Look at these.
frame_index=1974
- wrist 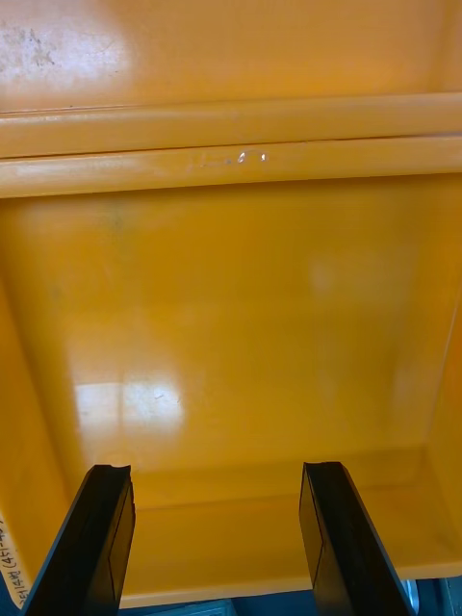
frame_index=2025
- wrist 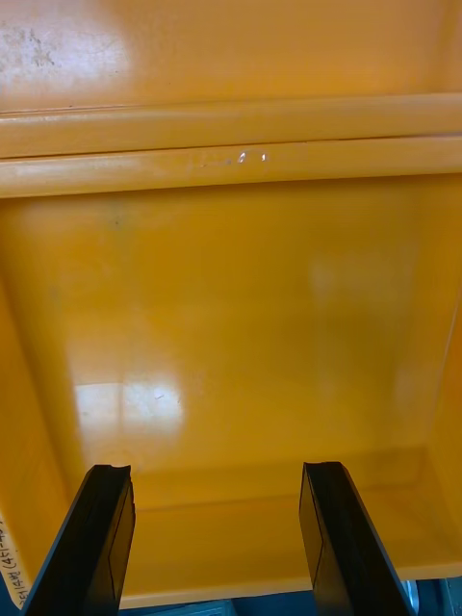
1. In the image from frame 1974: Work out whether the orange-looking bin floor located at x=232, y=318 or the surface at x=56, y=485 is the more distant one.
surface at x=56, y=485
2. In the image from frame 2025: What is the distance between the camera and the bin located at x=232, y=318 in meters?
0.253
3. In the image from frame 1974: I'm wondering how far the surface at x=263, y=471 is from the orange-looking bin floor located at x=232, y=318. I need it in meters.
0.144
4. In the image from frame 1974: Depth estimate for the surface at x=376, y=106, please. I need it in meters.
0.150
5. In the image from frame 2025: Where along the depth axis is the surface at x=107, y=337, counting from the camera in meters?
0.253
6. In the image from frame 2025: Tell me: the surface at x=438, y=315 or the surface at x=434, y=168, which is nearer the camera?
surface at x=434, y=168
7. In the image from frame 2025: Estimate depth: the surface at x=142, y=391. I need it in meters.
0.272
